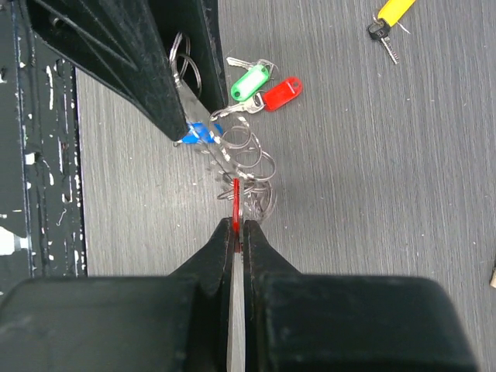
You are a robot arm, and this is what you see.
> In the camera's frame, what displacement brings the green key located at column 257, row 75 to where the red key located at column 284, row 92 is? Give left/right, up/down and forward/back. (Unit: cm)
Right by 2.9 cm, down by 2.0 cm and back by 0.3 cm.
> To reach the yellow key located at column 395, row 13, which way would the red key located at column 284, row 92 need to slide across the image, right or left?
Right.
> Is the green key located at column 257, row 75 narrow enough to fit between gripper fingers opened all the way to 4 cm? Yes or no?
Yes.
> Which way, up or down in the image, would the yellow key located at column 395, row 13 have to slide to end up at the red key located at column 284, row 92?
Down.
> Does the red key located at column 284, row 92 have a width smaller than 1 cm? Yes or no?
No.
